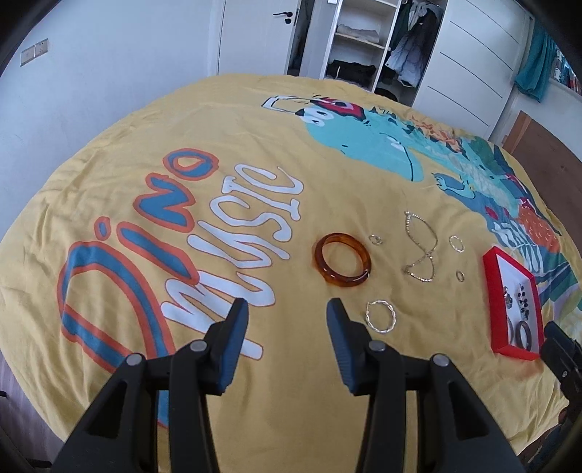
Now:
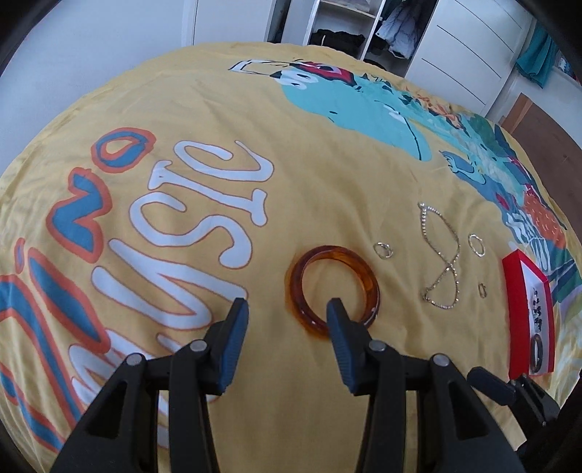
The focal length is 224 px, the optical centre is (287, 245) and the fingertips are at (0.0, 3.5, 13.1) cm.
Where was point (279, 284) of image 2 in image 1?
[308, 252]
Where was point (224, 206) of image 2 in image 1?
[273, 207]
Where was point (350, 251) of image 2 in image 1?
[353, 237]
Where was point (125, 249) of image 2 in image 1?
[209, 227]
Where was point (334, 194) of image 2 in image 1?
[343, 204]
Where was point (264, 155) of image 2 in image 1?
[297, 177]
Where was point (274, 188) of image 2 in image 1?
[304, 199]
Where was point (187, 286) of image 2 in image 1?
[256, 246]
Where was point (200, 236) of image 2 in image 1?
[260, 222]
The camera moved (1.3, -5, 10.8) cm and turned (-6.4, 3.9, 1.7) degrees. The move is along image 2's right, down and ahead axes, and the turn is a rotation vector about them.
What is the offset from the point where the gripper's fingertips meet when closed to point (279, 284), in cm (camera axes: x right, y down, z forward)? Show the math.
Match in image 1: (308, 252)
Lens distortion: small
Corrected for the turn = (308, 252) rotated by (6.4, -3.9, -1.7) degrees = (293, 227)
Disparity in y = 227 − 284 = -57 px
Pixels from centre = 227 − 245 = -18 px
Depth = (focal length × move down − pixels from centre × move ahead) ÷ disparity = (224 × (-5) − (-18) × 10.8) ÷ (-57) = (-1120 − (-194.4)) ÷ (-57) = -925.6 ÷ (-57) = 16.2 cm
Right of the camera = (x − centre x) × depth ÷ focal length = (279 − 287) × 16.2 ÷ 224 = -0.6 cm
Down from the camera = (y − centre y) × depth ÷ focal length = (284 − 245) × 16.2 ÷ 224 = 2.8 cm
From the fingertips = (right, down, depth) − fingertips = (-0.6, 2.8, 16.2) − (0.0, 3.5, 13.1) = (-0.6, -0.7, 3.1) cm
Is that point where the fingertips would close? no
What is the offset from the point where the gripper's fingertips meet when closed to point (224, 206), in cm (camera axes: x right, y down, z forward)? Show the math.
Match in image 1: (273, 207)
Lens distortion: too large to triangulate
Depth by eye ≈ 18.1 cm
Right of the camera ≈ -5.4 cm
Down from the camera ≈ -3.2 cm
From the fingertips = (right, down, depth) − fingertips = (-5.4, -3.2, 18.1) − (0.0, 3.5, 13.1) = (-5.4, -6.7, 5.0) cm
Is that point where the fingertips would close? no
